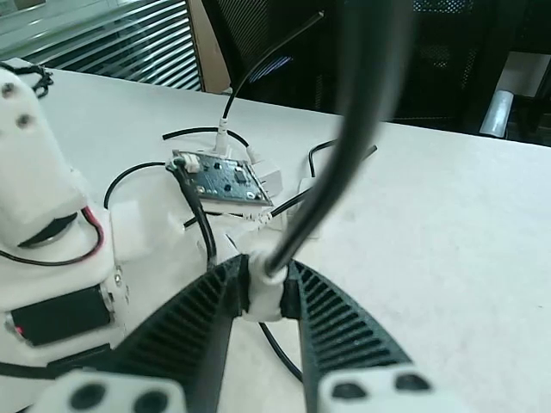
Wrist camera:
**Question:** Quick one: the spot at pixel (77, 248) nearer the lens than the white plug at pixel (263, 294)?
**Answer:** no

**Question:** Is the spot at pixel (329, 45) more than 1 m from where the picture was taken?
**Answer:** no

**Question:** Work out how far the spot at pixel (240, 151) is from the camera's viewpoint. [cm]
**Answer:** 41.1 cm

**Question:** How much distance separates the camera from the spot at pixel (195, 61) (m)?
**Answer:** 1.119 m

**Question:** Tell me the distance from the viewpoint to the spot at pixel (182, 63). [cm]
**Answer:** 110.2 cm

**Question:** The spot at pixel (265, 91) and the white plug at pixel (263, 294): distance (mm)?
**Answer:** 634 mm

